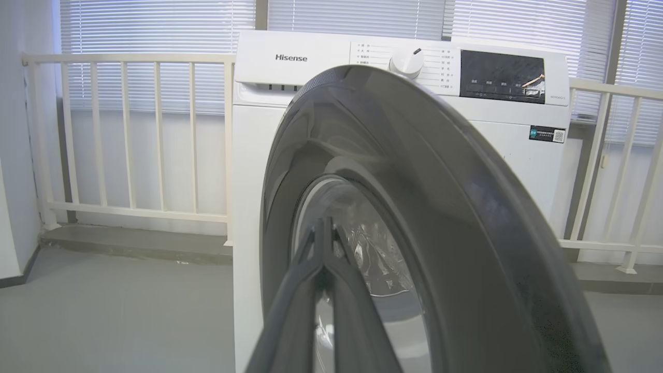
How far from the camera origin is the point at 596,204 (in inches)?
42.91

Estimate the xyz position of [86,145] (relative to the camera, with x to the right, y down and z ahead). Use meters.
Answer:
(-1.165, -0.154, 1.189)

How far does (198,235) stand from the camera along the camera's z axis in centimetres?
132.2

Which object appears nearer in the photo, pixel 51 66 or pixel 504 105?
pixel 504 105

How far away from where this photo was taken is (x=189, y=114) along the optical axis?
3.780ft

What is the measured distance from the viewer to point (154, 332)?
772 mm

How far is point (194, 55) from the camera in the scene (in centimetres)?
106.0

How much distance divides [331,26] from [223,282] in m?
1.202

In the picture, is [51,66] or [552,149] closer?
[552,149]

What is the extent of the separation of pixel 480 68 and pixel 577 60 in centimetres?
115.3

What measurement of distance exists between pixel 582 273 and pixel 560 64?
1200mm

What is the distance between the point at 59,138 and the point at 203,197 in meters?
0.761

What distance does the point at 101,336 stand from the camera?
0.731m

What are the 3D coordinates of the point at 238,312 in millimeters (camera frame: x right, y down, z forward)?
(-174, 255, 484)

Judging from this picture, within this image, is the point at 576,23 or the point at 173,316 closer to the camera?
the point at 173,316

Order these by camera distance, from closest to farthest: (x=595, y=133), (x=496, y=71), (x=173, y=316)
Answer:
(x=496, y=71), (x=173, y=316), (x=595, y=133)

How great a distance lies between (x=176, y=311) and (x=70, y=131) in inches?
40.30

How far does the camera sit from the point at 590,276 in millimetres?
1081

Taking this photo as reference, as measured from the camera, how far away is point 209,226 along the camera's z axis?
1.306 m

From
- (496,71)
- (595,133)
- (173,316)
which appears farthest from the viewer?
(595,133)

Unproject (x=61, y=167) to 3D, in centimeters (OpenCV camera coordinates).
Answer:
(-132.5, -5.4, 121.4)

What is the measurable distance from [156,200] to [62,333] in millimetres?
625

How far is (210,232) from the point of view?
1.320 m
